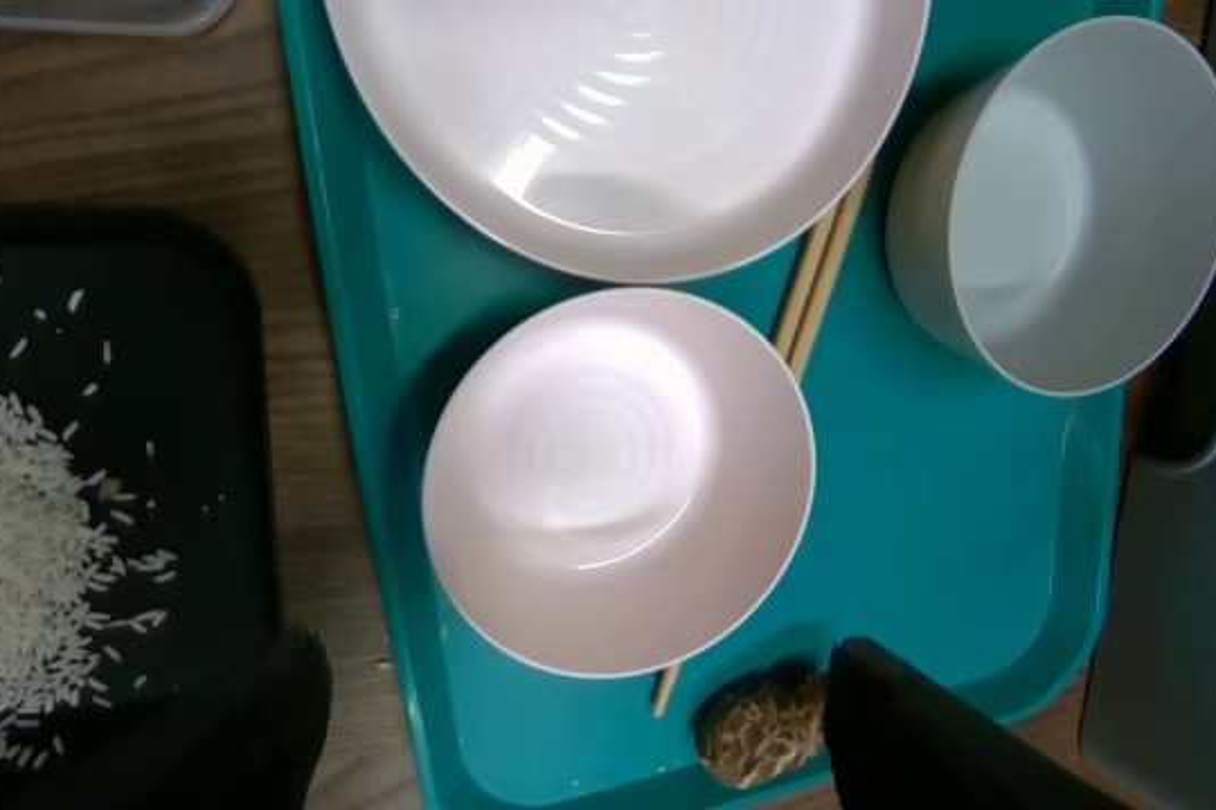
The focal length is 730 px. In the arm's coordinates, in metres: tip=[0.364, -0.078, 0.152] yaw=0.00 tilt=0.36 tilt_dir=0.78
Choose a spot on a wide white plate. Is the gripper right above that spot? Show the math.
Wide white plate: at (640, 133)
Where the gripper would land: (463, 431)
Gap right in the image ≈ 0.060 m
Gap up in the image ≈ 0.091 m
Image right, in the arm's axes = (cos(yaw), sin(yaw)) = (cos(0.00), sin(0.00)) = (1.000, 0.000)
Image up, in the arm's axes = (-sin(yaw), cos(yaw)) = (0.000, 1.000)
Move = gap right × image right + gap up × image up = 0.060 × (1.000, 0.000) + 0.091 × (0.000, 1.000) = (0.060, 0.091) m
Target = tip + move = (0.364, -0.078) + (0.060, 0.091) = (0.424, 0.013) m
Length of the move = √(0.060² + 0.091²) = 0.109 m
Lined up (within 0.02 m)? 0.109 ≥ 0.02, so no
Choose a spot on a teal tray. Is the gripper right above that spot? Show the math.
Teal tray: at (951, 563)
Where the gripper would land: (463, 431)
Gap right in the image ≈ 0.210 m
Gap up in the image ≈ -0.075 m
Image right, in the arm's axes = (cos(yaw), sin(yaw)) = (cos(0.00), sin(0.00)) = (1.000, 0.000)
Image up, in the arm's axes = (-sin(yaw), cos(yaw)) = (0.000, 1.000)
Move = gap right × image right + gap up × image up = 0.210 × (1.000, 0.000) + (-0.075) × (0.000, 1.000) = (0.210, -0.075) m
Target = tip + move = (0.364, -0.078) + (0.210, -0.075) = (0.574, -0.153) m
Length of the move = √(0.210² + (-0.075)²) = 0.223 m
Lined up (within 0.02 m)? 0.223 ≥ 0.02, so no
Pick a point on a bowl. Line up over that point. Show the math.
Bowl: at (620, 469)
Where the gripper would land: (463, 431)
Gap right in the image ≈ 0.055 m
Gap up in the image ≈ -0.020 m
Image right, in the arm's axes = (cos(yaw), sin(yaw)) = (cos(0.00), sin(0.00)) = (1.000, 0.000)
Image up, in the arm's axes = (-sin(yaw), cos(yaw)) = (0.000, 1.000)
Move = gap right × image right + gap up × image up = 0.055 × (1.000, 0.000) + (-0.020) × (0.000, 1.000) = (0.055, -0.020) m
Target = tip + move = (0.364, -0.078) + (0.055, -0.020) = (0.419, -0.098) m
Length of the move = √(0.055² + (-0.020)²) = 0.059 m
Lined up before moving (within 0.02 m)? 0.059 ≥ 0.02, so no
